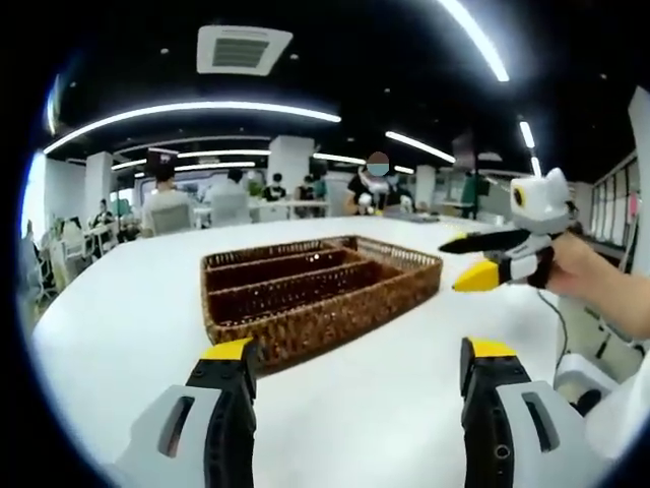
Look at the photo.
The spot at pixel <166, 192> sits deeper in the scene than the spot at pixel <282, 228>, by 0.421 m.
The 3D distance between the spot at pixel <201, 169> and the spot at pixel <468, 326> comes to 5.038 m.
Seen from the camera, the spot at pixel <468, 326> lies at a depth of 0.229 m.
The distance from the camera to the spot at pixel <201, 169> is 3.595 m.
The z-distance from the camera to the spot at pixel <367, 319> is 0.232 m.
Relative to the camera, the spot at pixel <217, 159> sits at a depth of 3.769 m.
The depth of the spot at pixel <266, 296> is 0.239 m.
